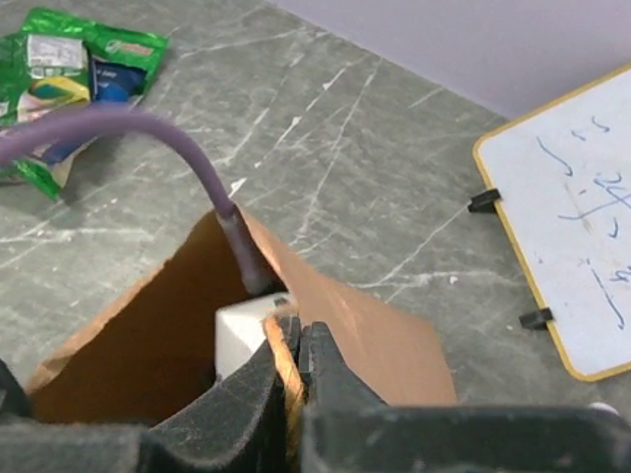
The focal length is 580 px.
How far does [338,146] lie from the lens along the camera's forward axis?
696 millimetres

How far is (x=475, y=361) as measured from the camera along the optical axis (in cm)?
56.5

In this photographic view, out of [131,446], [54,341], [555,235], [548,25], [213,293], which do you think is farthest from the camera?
[548,25]

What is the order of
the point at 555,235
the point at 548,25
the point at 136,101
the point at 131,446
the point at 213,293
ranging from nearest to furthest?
1. the point at 131,446
2. the point at 213,293
3. the point at 555,235
4. the point at 548,25
5. the point at 136,101

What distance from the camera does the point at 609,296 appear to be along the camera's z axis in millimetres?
547

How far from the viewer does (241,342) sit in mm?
254

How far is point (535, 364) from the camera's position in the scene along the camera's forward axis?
1.861 ft

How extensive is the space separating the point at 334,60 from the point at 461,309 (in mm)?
380

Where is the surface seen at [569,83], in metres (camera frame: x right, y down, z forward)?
(0.298, -0.179, 0.672)

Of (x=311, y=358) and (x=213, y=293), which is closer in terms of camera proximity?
(x=311, y=358)

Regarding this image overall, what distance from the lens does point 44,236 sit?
0.60m

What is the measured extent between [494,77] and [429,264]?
0.887ft

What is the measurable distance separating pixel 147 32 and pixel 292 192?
320 mm

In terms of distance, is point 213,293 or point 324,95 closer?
point 213,293

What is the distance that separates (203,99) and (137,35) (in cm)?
12.4

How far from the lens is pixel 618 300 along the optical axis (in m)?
0.54

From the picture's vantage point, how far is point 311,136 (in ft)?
2.30

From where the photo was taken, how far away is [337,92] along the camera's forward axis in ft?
2.43

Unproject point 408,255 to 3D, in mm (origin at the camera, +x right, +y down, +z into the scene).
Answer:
(102, 21, 624)

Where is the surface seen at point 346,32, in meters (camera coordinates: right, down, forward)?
(0.042, -0.280, 0.799)

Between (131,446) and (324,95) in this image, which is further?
(324,95)

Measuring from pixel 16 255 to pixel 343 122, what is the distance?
398 mm

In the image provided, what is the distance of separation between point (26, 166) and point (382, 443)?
2.068ft
